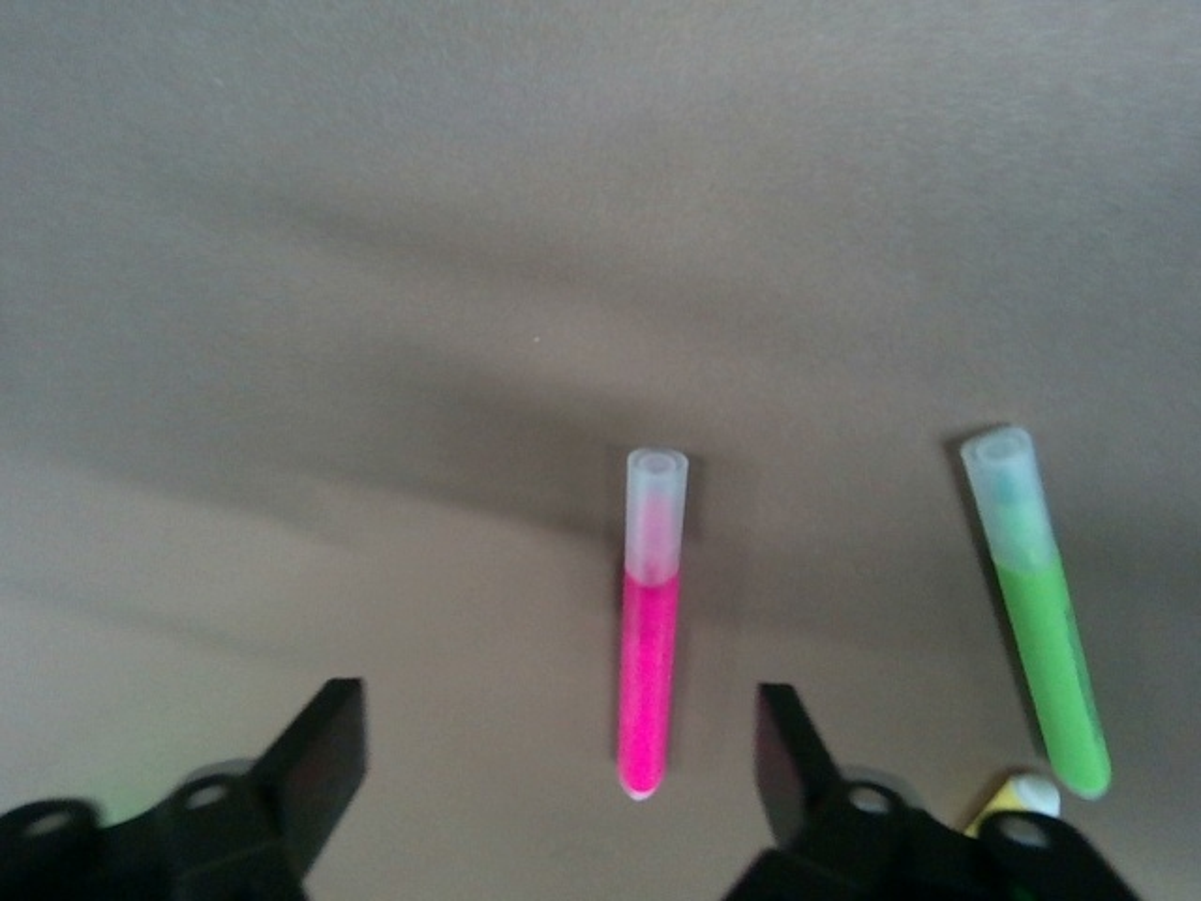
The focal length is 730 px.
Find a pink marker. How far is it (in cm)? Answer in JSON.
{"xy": [657, 473], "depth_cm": 18.8}
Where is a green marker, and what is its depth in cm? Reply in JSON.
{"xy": [999, 458], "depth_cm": 17.4}
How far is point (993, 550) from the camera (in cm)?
19.0
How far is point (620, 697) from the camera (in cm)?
23.8
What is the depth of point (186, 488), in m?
0.220
